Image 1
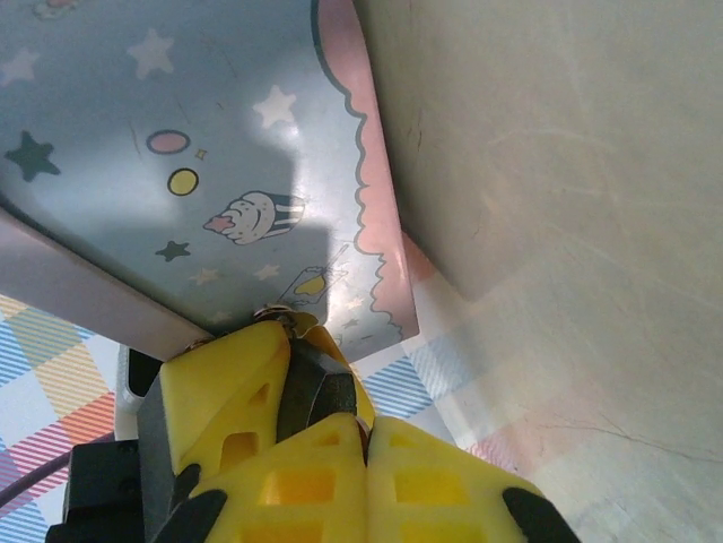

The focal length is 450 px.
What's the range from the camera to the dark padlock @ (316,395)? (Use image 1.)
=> 10.4 cm.
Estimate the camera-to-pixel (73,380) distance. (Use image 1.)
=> 67.6 cm.
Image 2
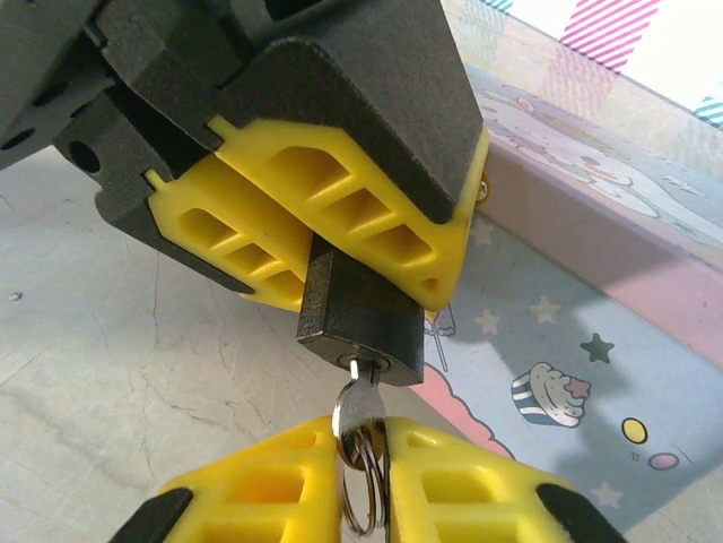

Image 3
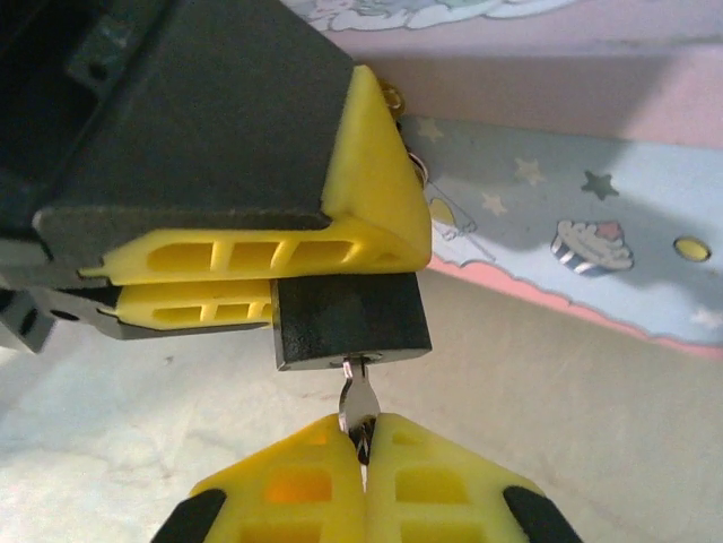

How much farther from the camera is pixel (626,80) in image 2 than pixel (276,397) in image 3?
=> 26.3 cm.
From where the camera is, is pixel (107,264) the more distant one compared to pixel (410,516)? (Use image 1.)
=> Yes.
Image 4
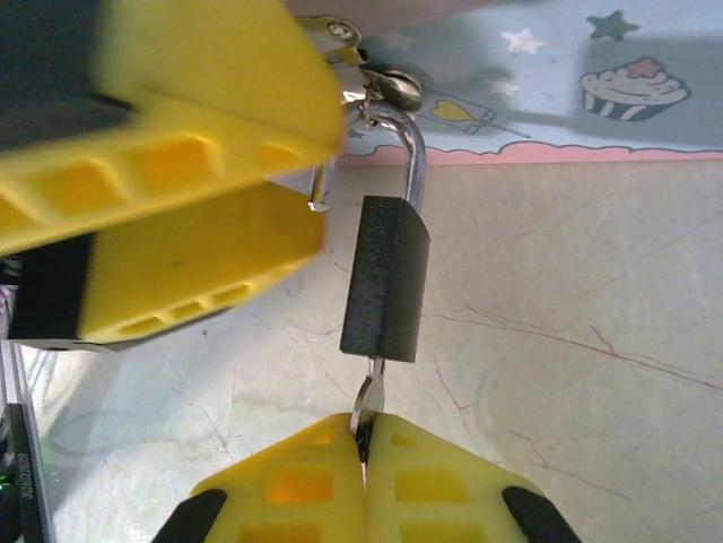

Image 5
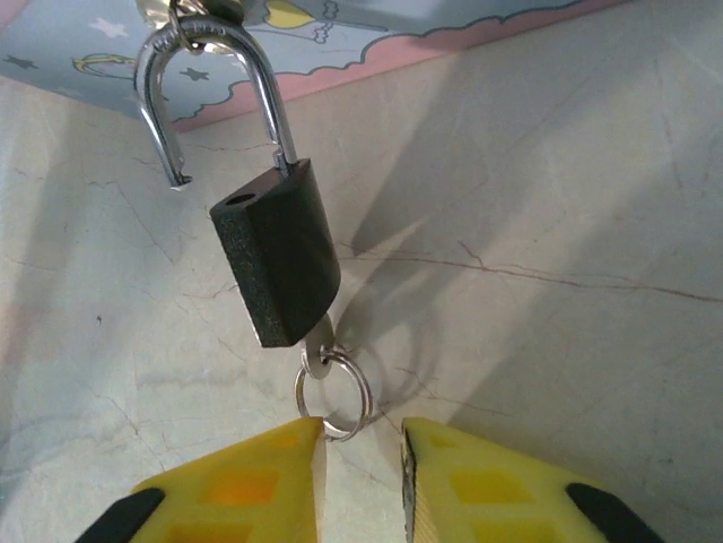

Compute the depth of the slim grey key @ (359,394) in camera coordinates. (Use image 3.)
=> 8.8 cm.
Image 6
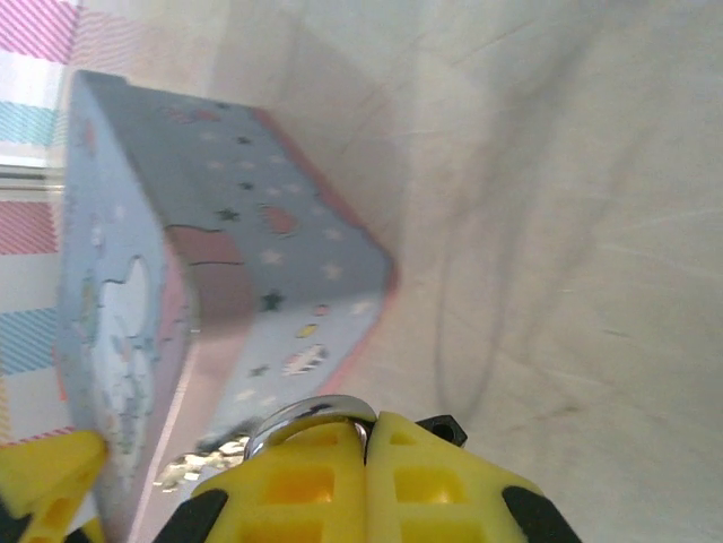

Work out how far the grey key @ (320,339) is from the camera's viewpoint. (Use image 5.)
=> 10.6 cm.
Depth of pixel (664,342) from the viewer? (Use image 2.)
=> 9.0 cm.
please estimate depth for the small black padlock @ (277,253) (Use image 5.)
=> 7.9 cm.
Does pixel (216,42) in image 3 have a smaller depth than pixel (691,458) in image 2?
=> Yes.
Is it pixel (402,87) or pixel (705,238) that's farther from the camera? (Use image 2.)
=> Pixel (705,238).
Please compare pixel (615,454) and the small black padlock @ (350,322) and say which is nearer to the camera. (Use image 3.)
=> The small black padlock @ (350,322).
